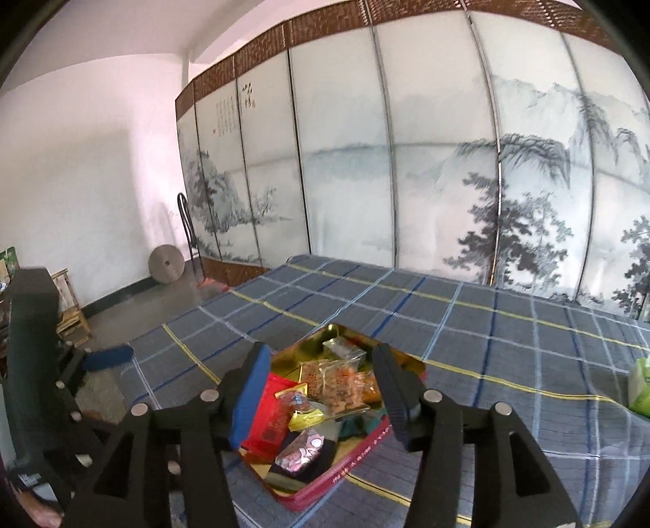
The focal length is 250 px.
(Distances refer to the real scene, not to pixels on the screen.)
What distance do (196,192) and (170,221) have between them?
3.471ft

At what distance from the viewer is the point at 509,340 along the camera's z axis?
1.171ft

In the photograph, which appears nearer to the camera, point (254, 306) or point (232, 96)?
point (254, 306)

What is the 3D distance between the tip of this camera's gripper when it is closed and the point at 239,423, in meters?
0.063

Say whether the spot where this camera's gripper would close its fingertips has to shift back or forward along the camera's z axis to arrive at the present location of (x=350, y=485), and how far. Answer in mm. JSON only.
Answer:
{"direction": "forward", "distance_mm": 64}

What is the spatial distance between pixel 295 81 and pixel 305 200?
0.714m

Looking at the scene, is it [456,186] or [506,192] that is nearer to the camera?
[506,192]

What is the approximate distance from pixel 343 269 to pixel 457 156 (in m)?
0.693

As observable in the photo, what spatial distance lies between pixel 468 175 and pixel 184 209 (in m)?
2.559

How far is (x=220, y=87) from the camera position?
4.356 feet

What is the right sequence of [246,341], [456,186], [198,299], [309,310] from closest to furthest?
[246,341]
[309,310]
[456,186]
[198,299]

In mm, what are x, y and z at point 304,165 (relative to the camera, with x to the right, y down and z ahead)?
(-87, -627, 1260)

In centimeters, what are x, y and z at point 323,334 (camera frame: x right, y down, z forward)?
(0.5, 8.6, 39.5)

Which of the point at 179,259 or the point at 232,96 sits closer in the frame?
the point at 232,96

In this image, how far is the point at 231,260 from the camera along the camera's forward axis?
2010 mm

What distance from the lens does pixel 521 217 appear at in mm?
748

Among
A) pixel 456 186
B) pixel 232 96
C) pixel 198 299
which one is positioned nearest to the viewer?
pixel 456 186

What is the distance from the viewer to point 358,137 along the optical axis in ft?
3.447

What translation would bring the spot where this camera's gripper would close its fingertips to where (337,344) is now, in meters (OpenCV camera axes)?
(0.027, 0.062, 0.253)

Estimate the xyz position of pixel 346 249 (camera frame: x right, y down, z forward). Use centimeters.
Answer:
(14.5, -17.0, 134.3)

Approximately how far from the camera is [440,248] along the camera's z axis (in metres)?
1.041

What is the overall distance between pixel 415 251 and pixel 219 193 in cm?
149.0

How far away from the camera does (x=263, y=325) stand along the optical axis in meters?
0.503

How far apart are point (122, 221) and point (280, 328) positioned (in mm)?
2871

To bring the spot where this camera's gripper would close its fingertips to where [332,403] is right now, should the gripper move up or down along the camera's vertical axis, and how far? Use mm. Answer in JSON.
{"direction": "down", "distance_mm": 104}

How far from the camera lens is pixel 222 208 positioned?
1805 mm

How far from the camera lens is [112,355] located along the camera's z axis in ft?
0.533
